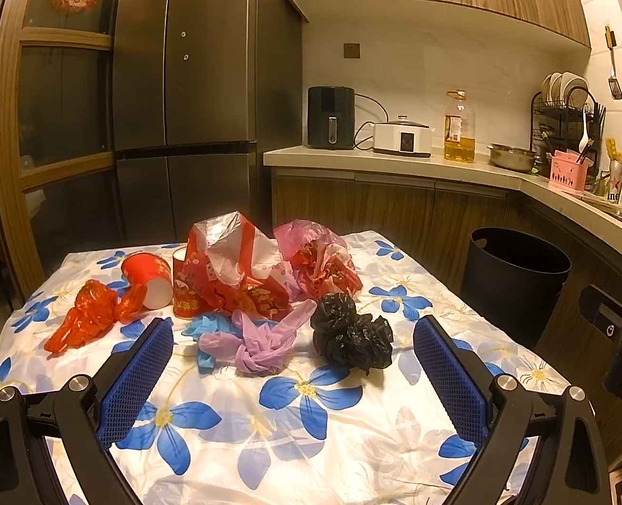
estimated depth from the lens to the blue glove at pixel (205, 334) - 27.7 centimeters
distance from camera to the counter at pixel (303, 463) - 19.8 centimeters
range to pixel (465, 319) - 39.6 centimeters
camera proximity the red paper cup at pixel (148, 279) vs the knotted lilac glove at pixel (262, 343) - the knotted lilac glove
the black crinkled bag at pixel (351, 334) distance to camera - 29.1 centimeters
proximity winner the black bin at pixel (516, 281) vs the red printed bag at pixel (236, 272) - the red printed bag
